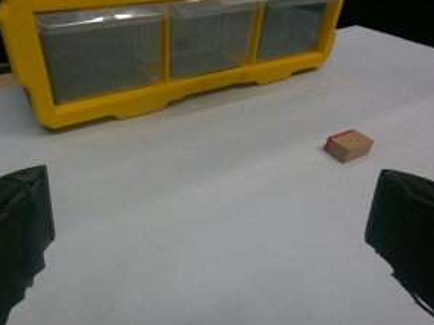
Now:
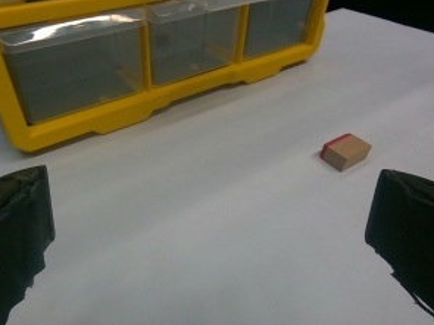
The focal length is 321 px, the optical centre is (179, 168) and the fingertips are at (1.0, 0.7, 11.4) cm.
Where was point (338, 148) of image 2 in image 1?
[342, 141]
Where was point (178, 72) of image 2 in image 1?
[194, 69]
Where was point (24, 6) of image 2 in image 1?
out of view
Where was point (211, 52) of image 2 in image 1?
[226, 54]
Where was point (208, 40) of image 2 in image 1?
[224, 44]
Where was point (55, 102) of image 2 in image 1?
[80, 85]
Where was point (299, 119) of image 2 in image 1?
[306, 117]
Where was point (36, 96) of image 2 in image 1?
[63, 78]
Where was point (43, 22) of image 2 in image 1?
[76, 9]
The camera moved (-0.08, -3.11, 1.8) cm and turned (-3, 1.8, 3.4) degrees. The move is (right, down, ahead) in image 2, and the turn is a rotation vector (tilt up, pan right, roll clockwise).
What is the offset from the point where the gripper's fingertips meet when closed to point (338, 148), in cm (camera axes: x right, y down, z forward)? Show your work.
In image 1: (342, 141)
Lens distortion: small
Corrected for the turn = (342, 141) rotated by (3, -1.8, -3.4) degrees = (328, 115)
Parallax in y = 115 - 148 = -33 px
Pixels from centre = 115 - 168 = -53 px
Depth = (focal length * move down - pixels from centre * move ahead) / parallax = (321 * (-3.11) - (-53) * 1.8) / (-33) = (-998.31 - (-95.4)) / (-33) = -902.91 / (-33) = 27.4 cm
Right of the camera = (x - centre x) * depth / focal length = (338 - 179) * 27.4 / 321 = 13.6 cm
Down from the camera = (y - centre y) * depth / focal length = (148 - 168) * 27.4 / 321 = -1.7 cm
From the fingertips = (right, down, depth) - fingertips = (13.6, -1.7, 27.4) - (1.0, 0.7, 11.4) = (12.6, -2.4, 16.0) cm
Between the fingers? no
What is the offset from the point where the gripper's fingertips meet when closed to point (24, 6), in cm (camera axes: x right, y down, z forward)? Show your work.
In image 1: out of view, so can't triangulate
Depth: about 21.8 cm
Right of the camera: about -10.7 cm
Down from the camera: about -11.1 cm
From the fingertips = (right, down, depth) - fingertips = (-10.7, -11.1, 21.8) - (1.0, 0.7, 11.4) = (-11.7, -11.8, 10.4) cm
Between the fingers? no
